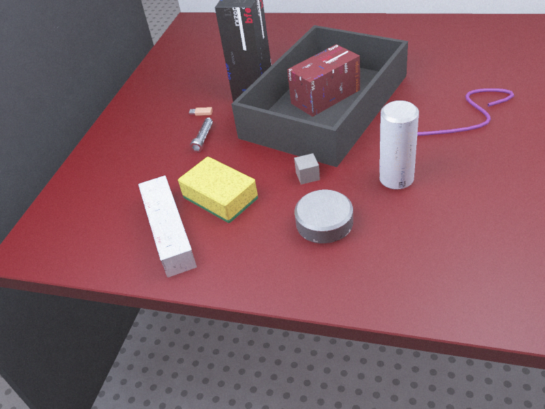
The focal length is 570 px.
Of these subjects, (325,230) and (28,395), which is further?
(28,395)

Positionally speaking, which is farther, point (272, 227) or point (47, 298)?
point (47, 298)

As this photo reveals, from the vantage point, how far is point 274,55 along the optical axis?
123.0 centimetres

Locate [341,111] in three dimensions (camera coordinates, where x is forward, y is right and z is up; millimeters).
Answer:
(1048, 128, 172)

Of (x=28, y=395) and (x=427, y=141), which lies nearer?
(x=427, y=141)

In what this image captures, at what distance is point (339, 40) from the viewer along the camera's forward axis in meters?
1.132

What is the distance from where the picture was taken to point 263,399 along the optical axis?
137.1cm

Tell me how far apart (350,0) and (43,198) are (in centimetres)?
83.3

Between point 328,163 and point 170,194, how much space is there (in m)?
0.265

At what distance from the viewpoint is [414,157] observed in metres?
0.853

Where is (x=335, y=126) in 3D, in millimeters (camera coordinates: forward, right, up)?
(897, 100, 123)

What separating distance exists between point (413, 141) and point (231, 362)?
2.816ft

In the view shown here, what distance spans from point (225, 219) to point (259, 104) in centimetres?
27.0

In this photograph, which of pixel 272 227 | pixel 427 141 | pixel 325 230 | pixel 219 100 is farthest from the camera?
pixel 219 100

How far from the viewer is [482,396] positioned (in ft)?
4.307

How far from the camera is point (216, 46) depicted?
1292 mm

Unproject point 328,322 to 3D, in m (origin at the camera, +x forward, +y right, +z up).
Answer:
(0.726, 0.071, -0.150)

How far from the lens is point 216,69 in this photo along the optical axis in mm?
1215

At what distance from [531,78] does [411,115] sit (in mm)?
406

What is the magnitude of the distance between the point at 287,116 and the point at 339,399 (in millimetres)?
749

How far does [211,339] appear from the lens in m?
1.509

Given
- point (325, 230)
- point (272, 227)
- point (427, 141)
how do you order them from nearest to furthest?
1. point (325, 230)
2. point (272, 227)
3. point (427, 141)

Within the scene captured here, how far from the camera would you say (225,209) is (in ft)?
2.803
